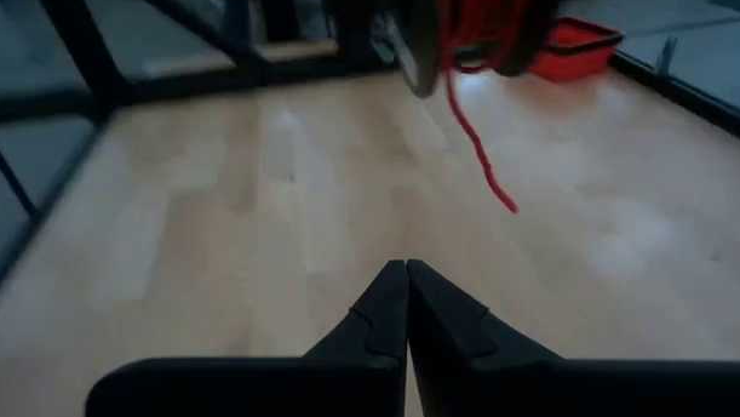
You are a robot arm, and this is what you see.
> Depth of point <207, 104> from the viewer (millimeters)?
562 mm
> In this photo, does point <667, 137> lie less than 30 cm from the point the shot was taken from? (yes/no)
no
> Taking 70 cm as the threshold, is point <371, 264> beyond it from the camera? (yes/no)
no
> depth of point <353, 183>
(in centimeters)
40.0 cm
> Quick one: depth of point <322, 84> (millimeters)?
593 mm
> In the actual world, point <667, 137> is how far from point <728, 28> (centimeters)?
345.6 cm
